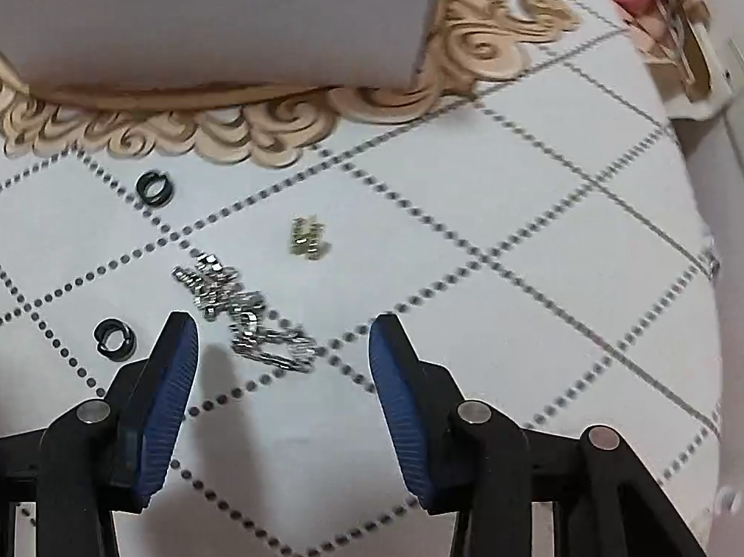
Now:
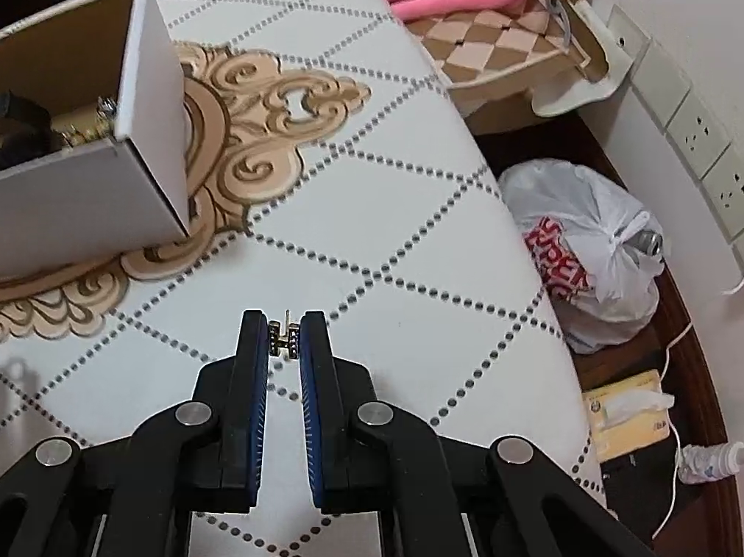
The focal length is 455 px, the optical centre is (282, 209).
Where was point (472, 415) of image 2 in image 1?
[657, 340]
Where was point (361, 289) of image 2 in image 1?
[581, 192]
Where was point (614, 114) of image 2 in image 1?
[701, 137]
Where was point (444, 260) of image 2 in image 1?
[643, 191]
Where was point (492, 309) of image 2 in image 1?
[677, 247]
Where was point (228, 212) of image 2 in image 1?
[454, 78]
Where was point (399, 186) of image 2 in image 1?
[609, 109]
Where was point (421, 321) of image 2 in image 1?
[627, 237]
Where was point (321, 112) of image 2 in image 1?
[537, 19]
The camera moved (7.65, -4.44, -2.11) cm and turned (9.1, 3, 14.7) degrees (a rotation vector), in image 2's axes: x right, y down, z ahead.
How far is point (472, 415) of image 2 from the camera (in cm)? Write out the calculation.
Same point in image 1: (657, 340)
Lens distortion: too large to triangulate
Depth ≈ 14.6 cm
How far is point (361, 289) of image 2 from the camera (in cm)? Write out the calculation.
Same point in image 1: (581, 192)
Lens distortion: too large to triangulate
Depth ≈ 18.1 cm
